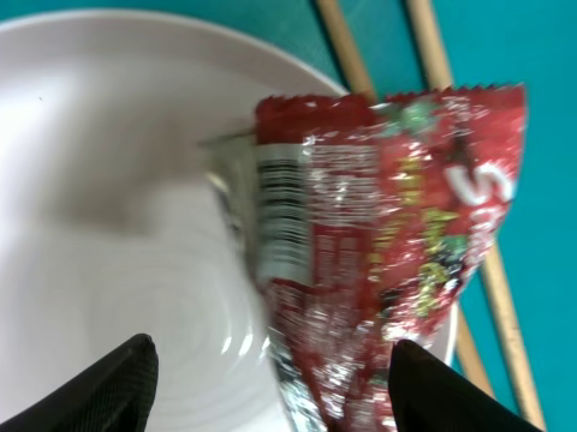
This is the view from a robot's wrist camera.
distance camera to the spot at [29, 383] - 13.1 centimeters
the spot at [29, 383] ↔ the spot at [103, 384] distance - 9.0 centimeters
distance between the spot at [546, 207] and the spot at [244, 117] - 11.2 centimeters
